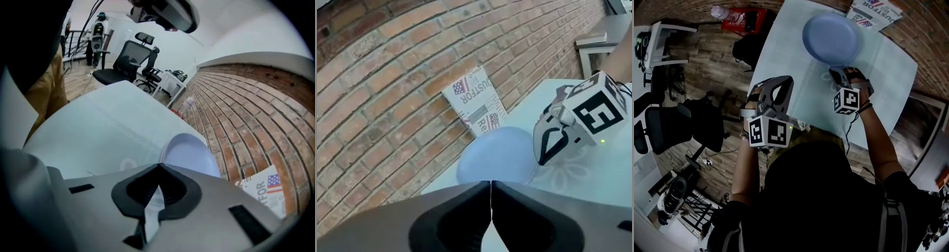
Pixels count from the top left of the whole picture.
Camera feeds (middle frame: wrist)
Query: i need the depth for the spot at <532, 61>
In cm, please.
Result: It's about 64.9 centimetres away.
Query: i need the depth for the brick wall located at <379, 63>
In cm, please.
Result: It's about 37.4 centimetres away.
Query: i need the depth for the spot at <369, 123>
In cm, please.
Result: It's about 40.4 centimetres away.
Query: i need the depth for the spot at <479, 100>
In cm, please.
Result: It's about 52.1 centimetres away.
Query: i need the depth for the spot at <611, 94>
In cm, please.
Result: It's about 12.4 centimetres away.
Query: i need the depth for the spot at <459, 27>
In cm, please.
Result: It's about 44.9 centimetres away.
